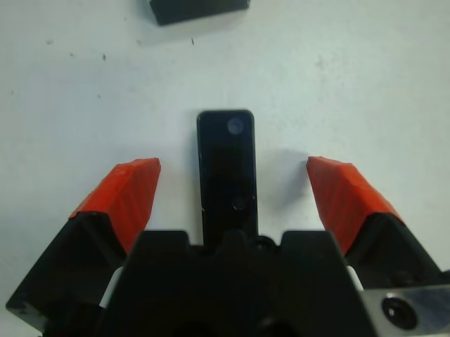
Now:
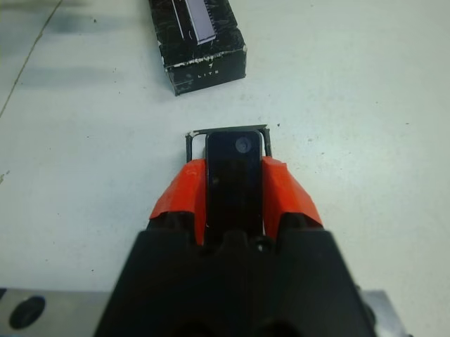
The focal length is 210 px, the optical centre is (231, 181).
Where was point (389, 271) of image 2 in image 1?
out of view
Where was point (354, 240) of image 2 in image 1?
out of view
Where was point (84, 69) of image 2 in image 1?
out of view
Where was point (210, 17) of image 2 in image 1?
out of view
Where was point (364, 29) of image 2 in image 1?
out of view
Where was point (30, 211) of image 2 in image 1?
out of view
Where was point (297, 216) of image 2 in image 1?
on the gripper
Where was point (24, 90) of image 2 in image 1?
out of view
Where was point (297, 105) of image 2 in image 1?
out of view
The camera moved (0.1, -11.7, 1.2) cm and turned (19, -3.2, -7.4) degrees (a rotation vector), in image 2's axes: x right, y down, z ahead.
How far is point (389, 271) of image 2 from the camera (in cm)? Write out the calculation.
Same point in image 1: out of view, so can't triangulate
Estimated depth: about 11.8 cm
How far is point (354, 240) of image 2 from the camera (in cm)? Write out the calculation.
Same point in image 1: out of view, so can't triangulate
Estimated depth: about 12.4 cm
